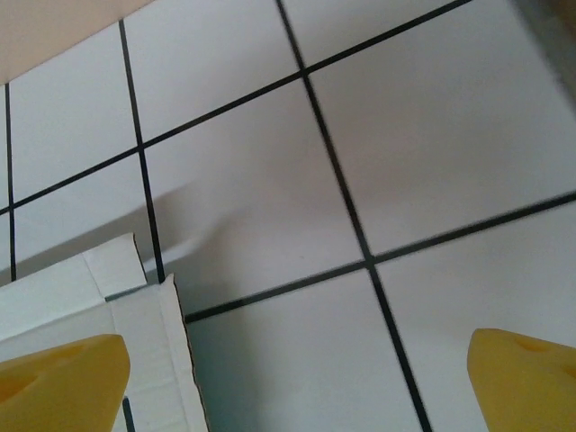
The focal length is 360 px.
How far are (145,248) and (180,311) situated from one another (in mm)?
46

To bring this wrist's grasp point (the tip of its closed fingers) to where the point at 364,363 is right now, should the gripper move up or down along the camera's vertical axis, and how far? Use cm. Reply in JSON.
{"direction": "down", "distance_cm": 2.3}

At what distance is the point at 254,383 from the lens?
0.505ft

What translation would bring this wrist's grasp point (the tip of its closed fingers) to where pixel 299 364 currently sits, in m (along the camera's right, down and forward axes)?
(0.003, 0.027, 0.057)

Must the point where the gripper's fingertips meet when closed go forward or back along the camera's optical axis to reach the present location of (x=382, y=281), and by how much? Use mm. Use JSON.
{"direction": "forward", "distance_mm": 54}

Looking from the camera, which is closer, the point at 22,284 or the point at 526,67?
the point at 526,67

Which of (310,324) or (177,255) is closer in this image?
(310,324)

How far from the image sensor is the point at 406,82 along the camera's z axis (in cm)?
16.3

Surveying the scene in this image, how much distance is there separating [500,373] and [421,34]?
15.0 cm

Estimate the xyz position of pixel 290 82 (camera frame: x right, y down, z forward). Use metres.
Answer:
(0.001, -0.070, 0.182)

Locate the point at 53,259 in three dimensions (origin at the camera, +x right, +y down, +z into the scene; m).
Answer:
(-0.135, 0.023, 0.204)

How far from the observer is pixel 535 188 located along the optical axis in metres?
0.137

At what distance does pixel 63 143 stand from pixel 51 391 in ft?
0.655

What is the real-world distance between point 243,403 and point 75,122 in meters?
0.195

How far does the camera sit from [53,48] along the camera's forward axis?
0.235 metres

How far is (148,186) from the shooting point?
0.637 ft

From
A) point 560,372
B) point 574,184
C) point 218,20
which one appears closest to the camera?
point 560,372

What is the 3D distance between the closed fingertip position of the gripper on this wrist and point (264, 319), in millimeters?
68

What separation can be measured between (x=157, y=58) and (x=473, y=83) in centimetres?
17.4

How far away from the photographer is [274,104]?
0.595 ft

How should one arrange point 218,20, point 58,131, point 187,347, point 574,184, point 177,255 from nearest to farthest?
point 574,184, point 187,347, point 177,255, point 218,20, point 58,131

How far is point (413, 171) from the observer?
153 mm

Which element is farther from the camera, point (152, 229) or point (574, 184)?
point (152, 229)

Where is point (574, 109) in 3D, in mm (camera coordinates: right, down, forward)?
(114, -44, 139)

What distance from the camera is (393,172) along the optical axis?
155 mm

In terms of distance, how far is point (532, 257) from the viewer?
0.435 ft

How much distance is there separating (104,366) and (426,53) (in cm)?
17.4
